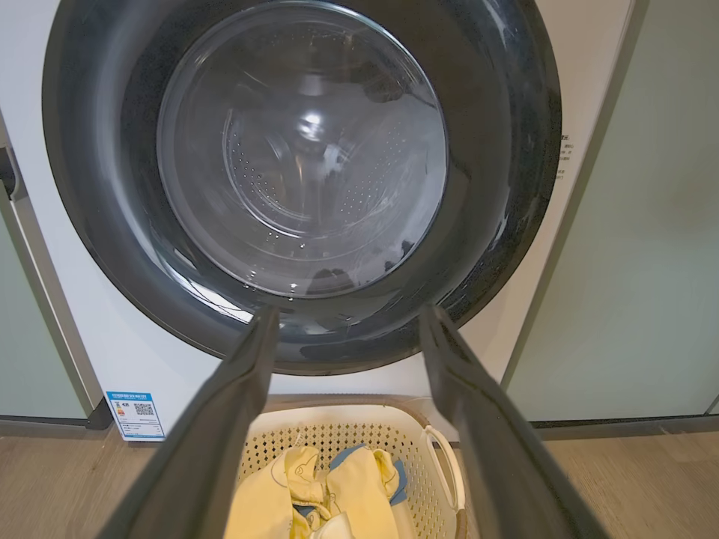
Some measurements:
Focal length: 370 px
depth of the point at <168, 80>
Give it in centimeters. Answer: 32.4 cm
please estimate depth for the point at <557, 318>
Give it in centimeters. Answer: 49.4 cm
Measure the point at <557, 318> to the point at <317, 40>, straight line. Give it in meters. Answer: 0.443 m
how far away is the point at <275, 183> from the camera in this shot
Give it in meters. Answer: 0.404 m
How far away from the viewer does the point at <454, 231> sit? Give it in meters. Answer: 0.387 m
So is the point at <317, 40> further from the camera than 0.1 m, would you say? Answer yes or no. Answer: Yes
